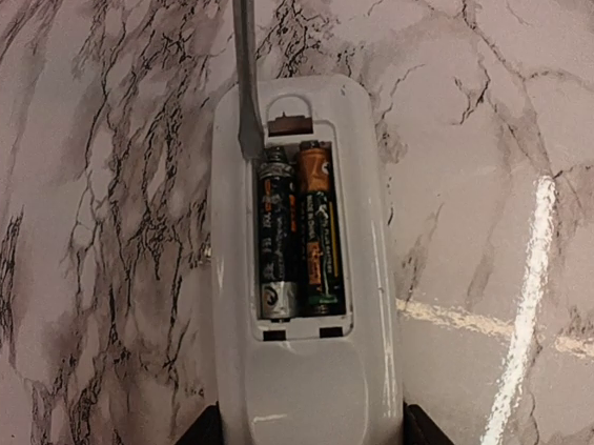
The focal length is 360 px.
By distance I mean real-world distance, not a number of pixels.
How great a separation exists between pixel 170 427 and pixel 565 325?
5.39 inches

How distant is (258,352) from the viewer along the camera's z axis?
0.266ft

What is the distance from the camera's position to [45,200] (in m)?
0.136

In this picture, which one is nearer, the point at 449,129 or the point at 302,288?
the point at 302,288

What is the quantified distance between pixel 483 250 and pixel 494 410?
0.167ft

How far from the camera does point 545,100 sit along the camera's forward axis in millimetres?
106

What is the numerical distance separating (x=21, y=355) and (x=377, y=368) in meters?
0.154

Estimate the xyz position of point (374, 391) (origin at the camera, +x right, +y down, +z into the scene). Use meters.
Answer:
(0.018, 0.040, 0.076)

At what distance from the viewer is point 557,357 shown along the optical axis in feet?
0.284

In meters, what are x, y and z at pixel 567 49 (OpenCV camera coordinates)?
(0.114, -0.076, 0.109)

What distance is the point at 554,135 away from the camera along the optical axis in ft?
0.337

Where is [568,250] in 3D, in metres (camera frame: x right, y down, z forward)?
(0.090, 0.008, 0.093)

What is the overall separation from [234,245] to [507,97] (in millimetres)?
108

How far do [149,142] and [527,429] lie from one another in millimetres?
170

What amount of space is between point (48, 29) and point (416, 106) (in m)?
0.231

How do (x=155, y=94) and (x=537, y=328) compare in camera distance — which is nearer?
(x=537, y=328)

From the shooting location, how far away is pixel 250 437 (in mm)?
76

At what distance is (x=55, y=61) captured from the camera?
160 mm

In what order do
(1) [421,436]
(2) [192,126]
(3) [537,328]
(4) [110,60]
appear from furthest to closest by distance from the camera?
(4) [110,60] > (2) [192,126] > (3) [537,328] > (1) [421,436]

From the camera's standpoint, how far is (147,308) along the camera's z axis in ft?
0.375

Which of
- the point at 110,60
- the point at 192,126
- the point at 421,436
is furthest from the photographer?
the point at 110,60

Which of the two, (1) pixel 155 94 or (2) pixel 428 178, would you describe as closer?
(2) pixel 428 178

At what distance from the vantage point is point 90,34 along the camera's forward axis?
0.159 meters
